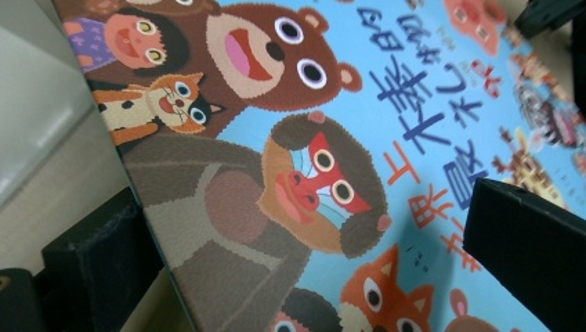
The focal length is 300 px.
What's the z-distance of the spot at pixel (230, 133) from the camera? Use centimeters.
8.1 centimeters
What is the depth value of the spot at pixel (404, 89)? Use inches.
4.9 inches
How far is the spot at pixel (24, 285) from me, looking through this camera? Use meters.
0.048 meters
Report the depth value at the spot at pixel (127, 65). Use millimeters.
76 millimeters
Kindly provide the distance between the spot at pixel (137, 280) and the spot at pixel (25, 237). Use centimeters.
5.7 centimeters
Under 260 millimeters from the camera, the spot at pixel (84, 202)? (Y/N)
Y
